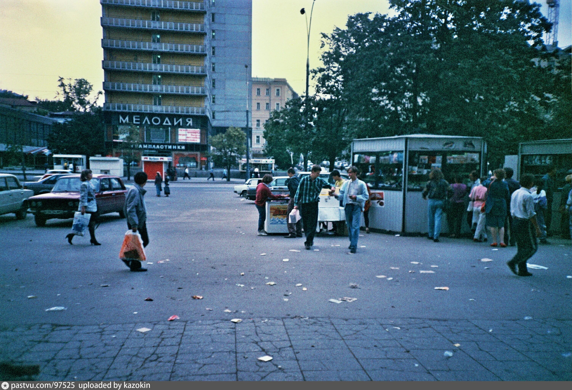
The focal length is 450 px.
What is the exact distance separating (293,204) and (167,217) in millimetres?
7431

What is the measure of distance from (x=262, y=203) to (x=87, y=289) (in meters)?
6.64

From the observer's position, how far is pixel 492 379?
3.72 m

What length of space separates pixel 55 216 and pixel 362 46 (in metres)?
14.5

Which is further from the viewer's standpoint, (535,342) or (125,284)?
(125,284)

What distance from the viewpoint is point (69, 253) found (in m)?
9.52

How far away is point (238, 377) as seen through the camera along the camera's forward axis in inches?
144

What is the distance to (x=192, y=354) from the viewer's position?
4094 millimetres

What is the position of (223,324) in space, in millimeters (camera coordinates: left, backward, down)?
(684, -4973, 1417)

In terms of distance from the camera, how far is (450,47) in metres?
17.9

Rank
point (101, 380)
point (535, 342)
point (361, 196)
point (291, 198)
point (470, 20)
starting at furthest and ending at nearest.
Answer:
point (470, 20) → point (291, 198) → point (361, 196) → point (535, 342) → point (101, 380)

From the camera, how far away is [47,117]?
60375 millimetres

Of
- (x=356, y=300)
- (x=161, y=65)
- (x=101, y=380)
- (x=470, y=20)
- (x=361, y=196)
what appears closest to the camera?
(x=101, y=380)

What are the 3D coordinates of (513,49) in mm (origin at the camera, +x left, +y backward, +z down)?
(-8540, -17047, -5481)

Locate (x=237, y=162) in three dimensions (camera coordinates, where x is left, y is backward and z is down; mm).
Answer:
(6632, -61844, -4491)

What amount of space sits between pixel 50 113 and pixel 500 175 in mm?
84499

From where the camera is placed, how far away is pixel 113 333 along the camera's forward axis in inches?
183

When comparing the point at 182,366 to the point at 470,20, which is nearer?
the point at 182,366

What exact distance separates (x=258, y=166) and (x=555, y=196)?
206 ft

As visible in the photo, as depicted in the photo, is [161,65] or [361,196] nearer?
[361,196]

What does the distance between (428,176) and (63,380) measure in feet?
35.9

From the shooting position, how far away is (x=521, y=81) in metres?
16.5

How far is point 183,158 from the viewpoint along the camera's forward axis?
65.2m
